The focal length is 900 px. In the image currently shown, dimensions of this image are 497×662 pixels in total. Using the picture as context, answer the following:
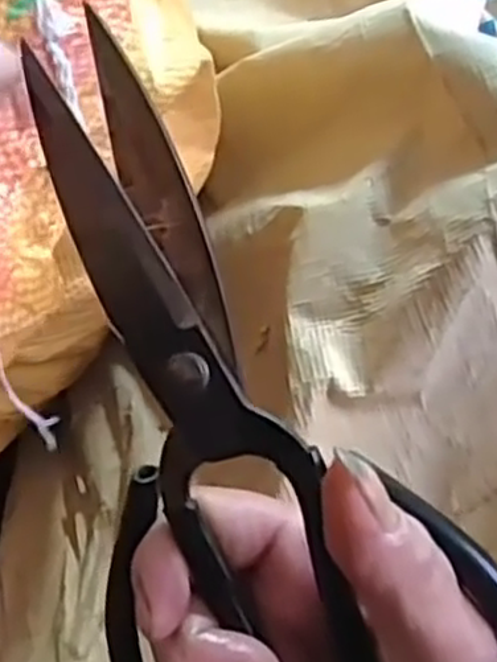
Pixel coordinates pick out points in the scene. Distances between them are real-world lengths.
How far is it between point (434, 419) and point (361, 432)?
2.6 centimetres

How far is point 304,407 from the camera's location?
0.297m

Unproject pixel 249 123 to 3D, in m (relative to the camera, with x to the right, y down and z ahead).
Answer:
(0.000, -0.092, 0.394)

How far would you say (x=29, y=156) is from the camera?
20.9 centimetres

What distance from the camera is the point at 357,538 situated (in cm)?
17.6

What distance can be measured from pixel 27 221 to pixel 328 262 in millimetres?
137

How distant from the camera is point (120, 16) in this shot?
0.231 m

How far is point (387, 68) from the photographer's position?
33.1 cm

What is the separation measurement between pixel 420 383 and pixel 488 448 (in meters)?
0.032

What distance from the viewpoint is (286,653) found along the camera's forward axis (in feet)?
0.746

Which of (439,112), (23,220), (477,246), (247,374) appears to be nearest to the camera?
(23,220)

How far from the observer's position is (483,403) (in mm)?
307

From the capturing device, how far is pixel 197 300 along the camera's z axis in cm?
20.5

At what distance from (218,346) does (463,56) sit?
0.161m

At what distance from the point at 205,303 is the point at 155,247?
1.7 centimetres

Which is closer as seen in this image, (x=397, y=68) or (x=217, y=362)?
(x=217, y=362)

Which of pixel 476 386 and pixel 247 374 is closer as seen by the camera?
pixel 476 386

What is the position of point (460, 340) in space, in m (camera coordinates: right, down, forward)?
(0.069, 0.003, 0.297)

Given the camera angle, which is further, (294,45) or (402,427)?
(294,45)

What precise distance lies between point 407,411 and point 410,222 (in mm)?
64

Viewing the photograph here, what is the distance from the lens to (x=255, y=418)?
0.666ft

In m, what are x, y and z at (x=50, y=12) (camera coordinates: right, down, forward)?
(-0.048, -0.077, 0.210)

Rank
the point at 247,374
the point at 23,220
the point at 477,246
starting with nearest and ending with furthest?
the point at 23,220 → the point at 477,246 → the point at 247,374
